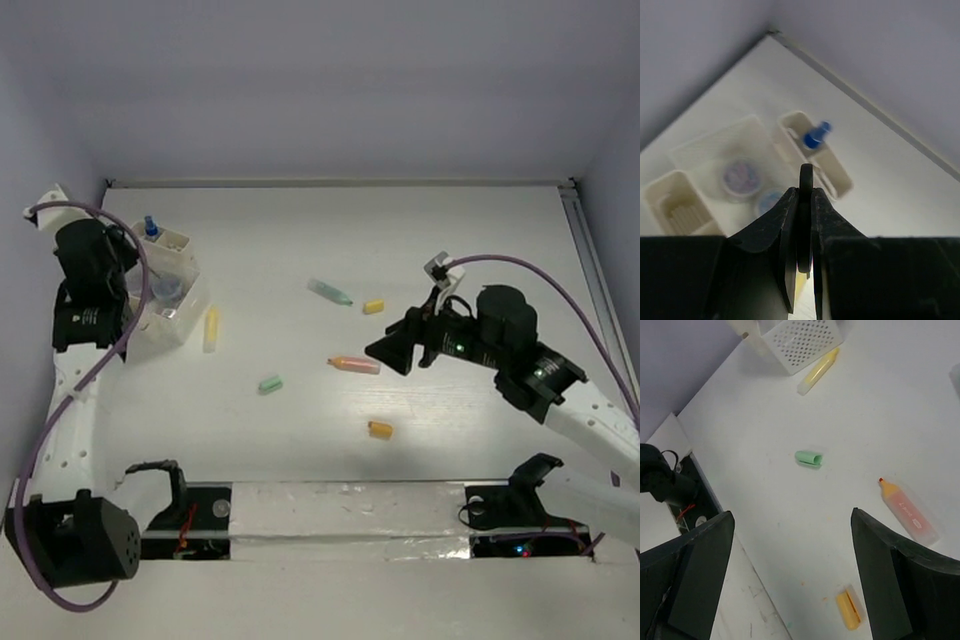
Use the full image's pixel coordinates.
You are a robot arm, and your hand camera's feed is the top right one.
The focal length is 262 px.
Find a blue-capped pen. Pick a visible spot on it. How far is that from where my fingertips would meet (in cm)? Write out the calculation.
Where the fingertips would meet: at (805, 192), depth ≈ 14.9 cm
Blue-capped pen: at (815, 135), depth ≈ 31.6 cm
Forward = object depth - fingertip depth = 31.6 - 14.9 = 16.7 cm
Right of the fingertips ≈ 0.5 cm
Down from the fingertips ≈ -5.0 cm
Distance = √(forward² + right² + down²) = √(16.7² + 0.5² + (-5.0)²) = 17.4 cm
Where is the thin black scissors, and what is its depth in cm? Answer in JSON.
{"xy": [806, 175], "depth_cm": 13.8}
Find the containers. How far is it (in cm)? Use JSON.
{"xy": [744, 143], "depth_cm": 38.7}
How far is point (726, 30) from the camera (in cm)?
40.6
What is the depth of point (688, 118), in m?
0.419
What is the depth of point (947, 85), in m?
0.503
